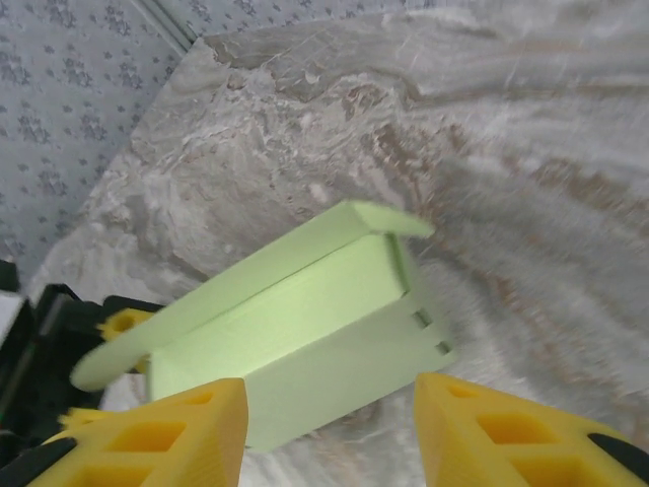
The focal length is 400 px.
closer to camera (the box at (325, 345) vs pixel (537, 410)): pixel (537, 410)
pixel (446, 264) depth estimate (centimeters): 29.9
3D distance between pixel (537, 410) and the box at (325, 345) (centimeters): 11.8
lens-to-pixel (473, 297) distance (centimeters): 27.9
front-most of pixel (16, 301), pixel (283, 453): pixel (16, 301)
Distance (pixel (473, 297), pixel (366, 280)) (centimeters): 13.4
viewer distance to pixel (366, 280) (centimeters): 17.8
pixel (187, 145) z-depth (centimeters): 55.6
